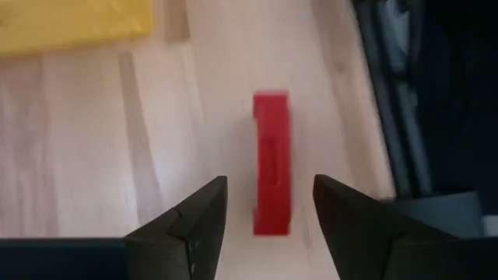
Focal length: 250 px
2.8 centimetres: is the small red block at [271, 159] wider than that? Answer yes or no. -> no
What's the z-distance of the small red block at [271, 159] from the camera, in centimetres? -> about 11.4 centimetres
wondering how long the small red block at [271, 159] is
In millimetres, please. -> about 65 millimetres
